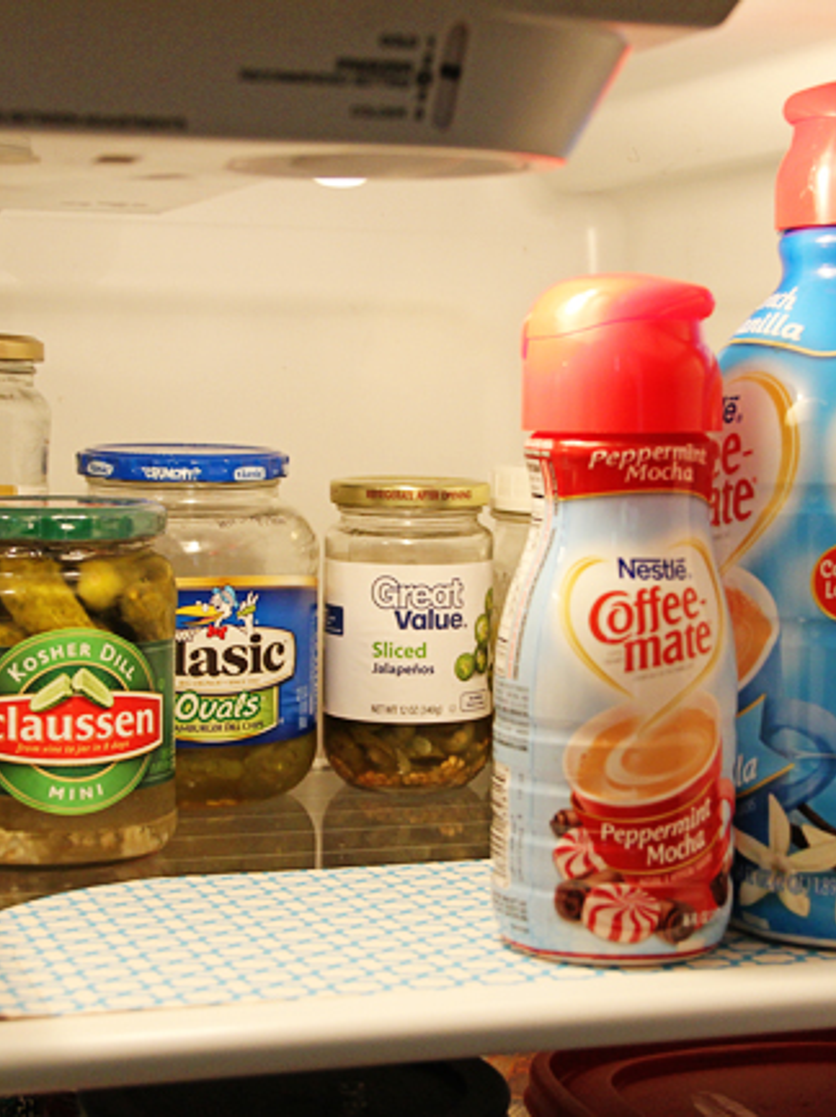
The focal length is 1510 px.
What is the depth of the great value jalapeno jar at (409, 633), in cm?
87.4
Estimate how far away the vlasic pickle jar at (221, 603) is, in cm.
84.7
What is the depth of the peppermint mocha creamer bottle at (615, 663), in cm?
62.7
